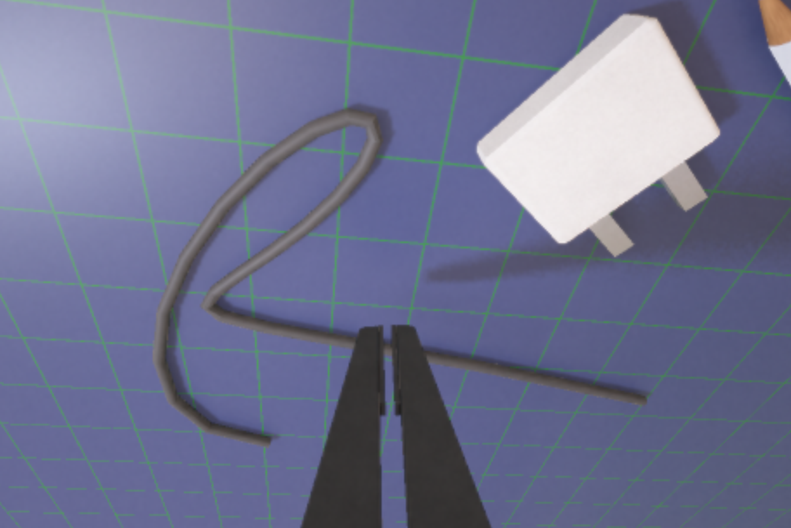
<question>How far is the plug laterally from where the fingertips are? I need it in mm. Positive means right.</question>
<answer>52</answer>
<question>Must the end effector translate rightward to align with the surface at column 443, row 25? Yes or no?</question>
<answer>yes</answer>
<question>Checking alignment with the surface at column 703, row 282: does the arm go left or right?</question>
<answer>right</answer>
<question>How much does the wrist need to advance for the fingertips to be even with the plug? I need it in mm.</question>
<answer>6</answer>
